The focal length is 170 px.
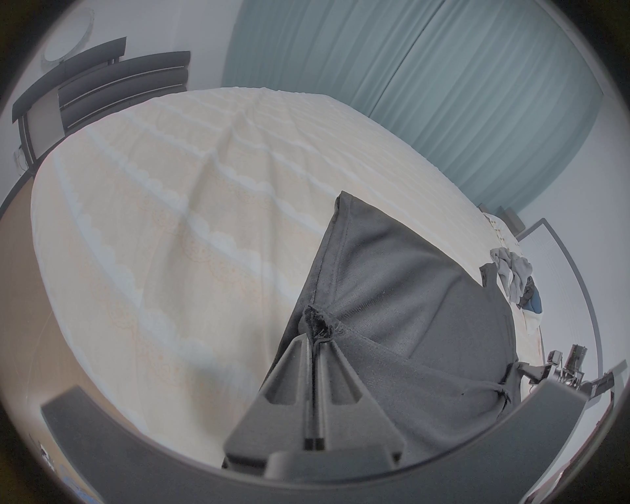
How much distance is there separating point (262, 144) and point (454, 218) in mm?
572

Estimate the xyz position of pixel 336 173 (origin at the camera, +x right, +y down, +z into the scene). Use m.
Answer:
(0.036, -0.129, 0.263)

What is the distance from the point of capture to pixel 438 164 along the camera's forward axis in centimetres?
116.0

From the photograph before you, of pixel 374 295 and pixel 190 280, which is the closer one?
pixel 190 280

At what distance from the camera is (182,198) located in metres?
0.131

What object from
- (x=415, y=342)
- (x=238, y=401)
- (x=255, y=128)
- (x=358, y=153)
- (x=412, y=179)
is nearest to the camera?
(x=238, y=401)

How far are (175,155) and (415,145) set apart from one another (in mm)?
1608

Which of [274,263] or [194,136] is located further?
[194,136]

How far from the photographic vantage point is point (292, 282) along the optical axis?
0.137 metres

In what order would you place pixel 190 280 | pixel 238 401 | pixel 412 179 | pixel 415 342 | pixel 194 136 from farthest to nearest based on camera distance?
pixel 412 179, pixel 194 136, pixel 415 342, pixel 190 280, pixel 238 401

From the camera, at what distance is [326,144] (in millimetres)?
321

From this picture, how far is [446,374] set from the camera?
0.129m

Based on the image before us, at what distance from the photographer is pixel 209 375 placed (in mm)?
80

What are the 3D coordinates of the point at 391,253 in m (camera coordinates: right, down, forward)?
(0.094, 0.002, 0.196)

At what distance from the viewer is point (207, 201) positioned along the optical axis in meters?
0.142

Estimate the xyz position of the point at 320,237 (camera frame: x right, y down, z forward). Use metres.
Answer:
(0.007, -0.015, 0.176)

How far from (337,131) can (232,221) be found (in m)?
0.431

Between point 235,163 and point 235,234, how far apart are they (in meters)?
0.111

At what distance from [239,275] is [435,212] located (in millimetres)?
459

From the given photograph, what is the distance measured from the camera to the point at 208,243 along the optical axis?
0.407ft

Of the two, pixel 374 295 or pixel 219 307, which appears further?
pixel 374 295

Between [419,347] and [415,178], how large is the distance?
0.516 metres

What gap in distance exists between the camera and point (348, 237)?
180 mm
